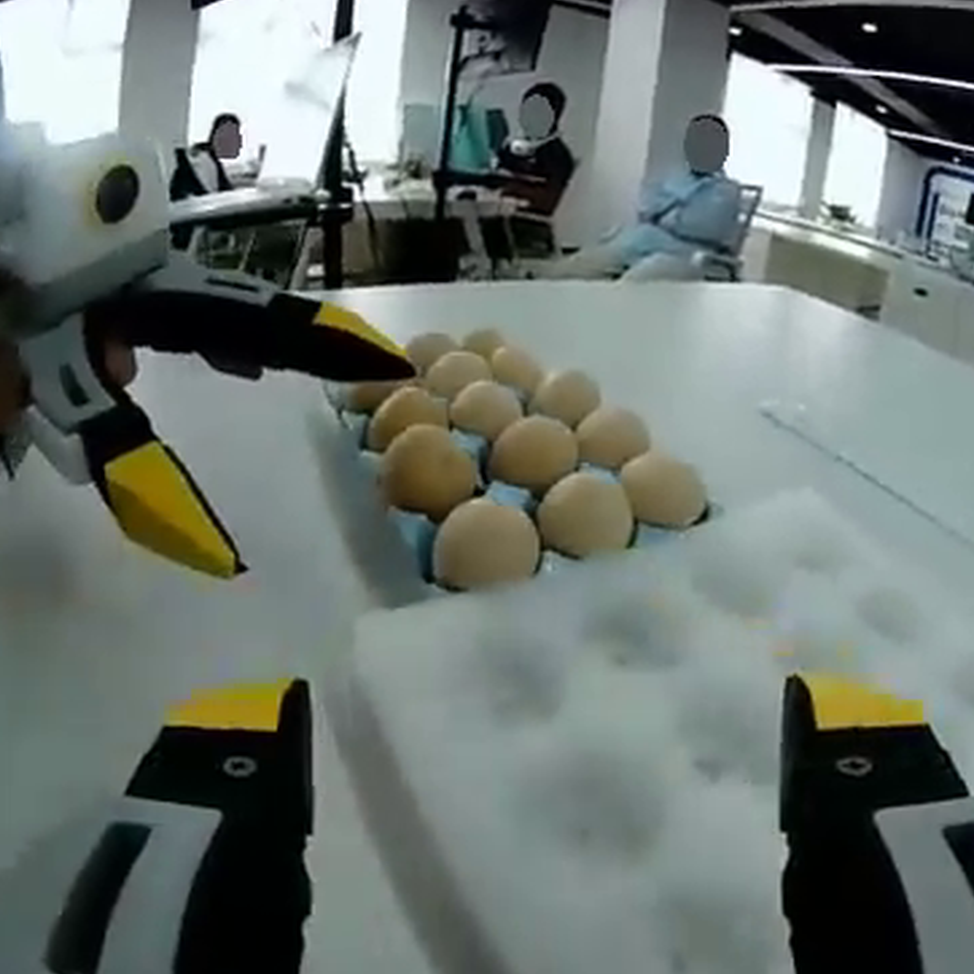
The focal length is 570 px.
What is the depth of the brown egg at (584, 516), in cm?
23.6
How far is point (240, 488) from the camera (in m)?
0.288
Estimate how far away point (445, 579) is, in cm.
20.5
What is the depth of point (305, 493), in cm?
29.3
